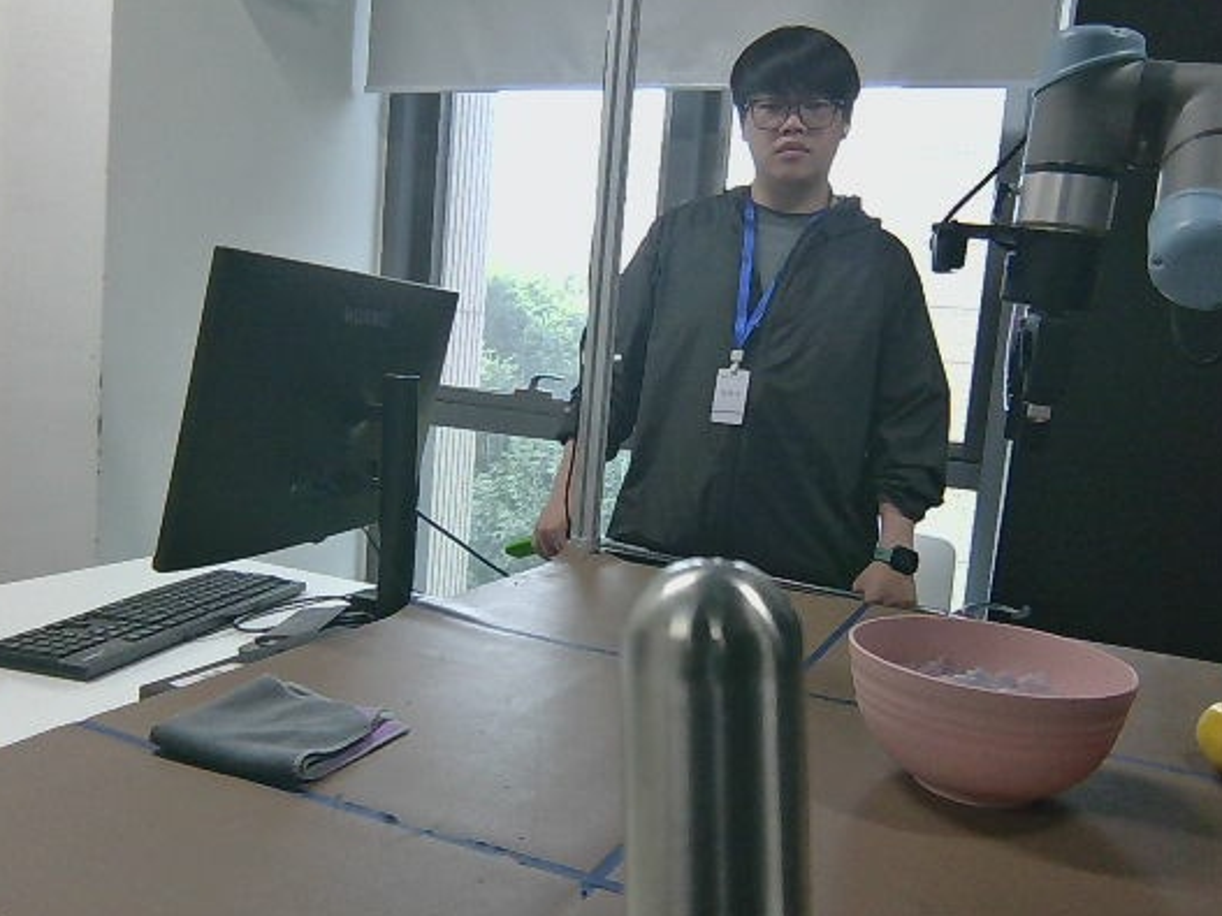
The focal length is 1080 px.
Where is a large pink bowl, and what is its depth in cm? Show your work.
Location: (991, 743)
Endpoints: (857, 695), (1119, 733)
Apparent span = √((1119 − 857)² + (733 − 695)²) = 265 px
Real span ≈ 16.8 cm
Distance = focal length × real span / apparent span = 1080 × 16.8 / 265 = 68.5 cm
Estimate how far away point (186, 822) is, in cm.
61.6
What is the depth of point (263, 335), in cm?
107.7
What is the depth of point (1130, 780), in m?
0.808
